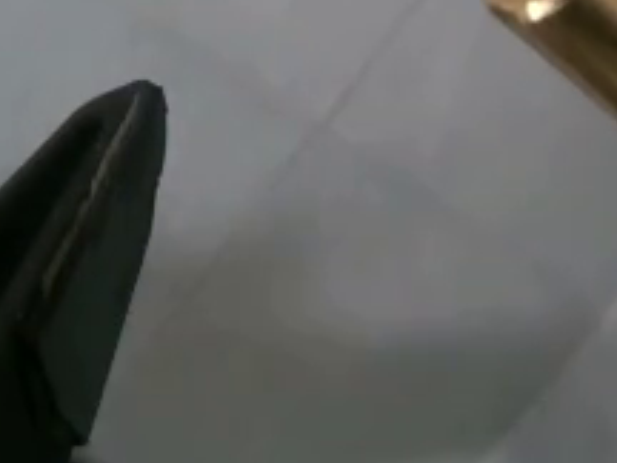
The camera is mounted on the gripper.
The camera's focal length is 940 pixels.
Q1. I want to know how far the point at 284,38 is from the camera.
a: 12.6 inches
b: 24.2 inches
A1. b

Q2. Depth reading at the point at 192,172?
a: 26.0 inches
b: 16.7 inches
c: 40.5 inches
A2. a

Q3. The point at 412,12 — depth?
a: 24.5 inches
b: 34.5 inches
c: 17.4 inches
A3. a

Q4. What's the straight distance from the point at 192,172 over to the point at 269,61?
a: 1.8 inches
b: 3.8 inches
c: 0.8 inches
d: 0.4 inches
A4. b

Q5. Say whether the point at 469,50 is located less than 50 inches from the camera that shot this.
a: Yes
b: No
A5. a

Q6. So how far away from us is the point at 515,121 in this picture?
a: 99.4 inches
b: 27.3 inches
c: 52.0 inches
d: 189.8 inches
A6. b

